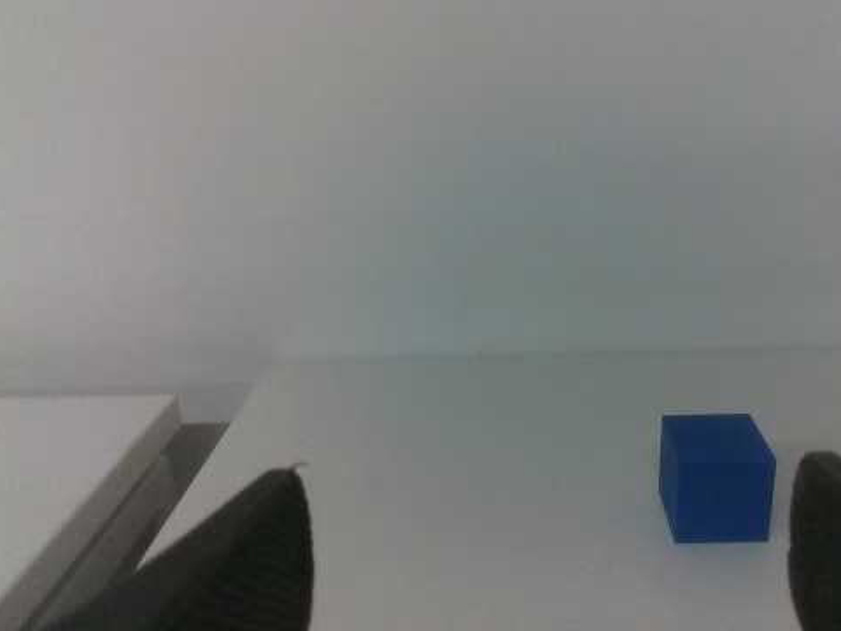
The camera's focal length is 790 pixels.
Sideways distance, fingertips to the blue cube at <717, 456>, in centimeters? Around 9.8 cm right.
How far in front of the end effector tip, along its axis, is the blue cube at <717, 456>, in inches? Looks like 10.3 in.
